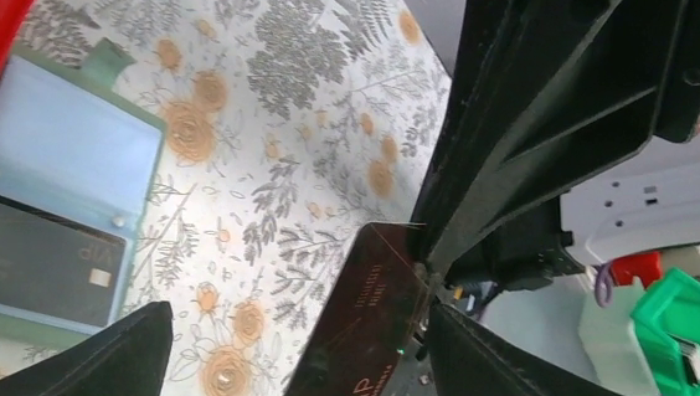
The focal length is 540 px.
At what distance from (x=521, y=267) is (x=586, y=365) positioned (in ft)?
1.546

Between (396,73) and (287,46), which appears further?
(396,73)

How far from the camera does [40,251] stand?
26.7 cm

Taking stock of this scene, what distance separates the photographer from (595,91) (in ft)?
0.514

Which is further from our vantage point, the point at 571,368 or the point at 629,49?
the point at 571,368

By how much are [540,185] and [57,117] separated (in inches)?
10.07

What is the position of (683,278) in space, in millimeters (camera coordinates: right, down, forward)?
(509, 125, 846)

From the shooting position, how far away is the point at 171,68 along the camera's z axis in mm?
374

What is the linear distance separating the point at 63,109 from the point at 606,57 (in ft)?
0.887

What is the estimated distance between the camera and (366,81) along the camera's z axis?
556 mm

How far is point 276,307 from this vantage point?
1.298ft

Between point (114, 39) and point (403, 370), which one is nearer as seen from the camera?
point (114, 39)

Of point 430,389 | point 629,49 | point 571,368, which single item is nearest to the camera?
point 629,49

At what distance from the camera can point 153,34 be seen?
36.9cm

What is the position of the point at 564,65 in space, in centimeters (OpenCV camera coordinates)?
(5.0, -3.1, 13.3)

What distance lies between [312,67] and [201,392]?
11.82 inches

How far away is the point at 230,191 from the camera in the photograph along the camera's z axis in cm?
38.8

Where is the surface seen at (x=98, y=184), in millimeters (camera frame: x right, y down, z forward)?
(-147, -8, 303)

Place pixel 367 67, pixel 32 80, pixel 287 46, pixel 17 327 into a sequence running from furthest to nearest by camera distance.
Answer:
pixel 367 67 > pixel 287 46 > pixel 32 80 > pixel 17 327

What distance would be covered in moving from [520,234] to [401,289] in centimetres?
34.5

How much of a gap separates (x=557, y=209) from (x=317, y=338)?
14.53 inches

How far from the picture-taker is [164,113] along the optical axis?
36.0cm

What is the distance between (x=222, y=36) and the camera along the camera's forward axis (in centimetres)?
41.9
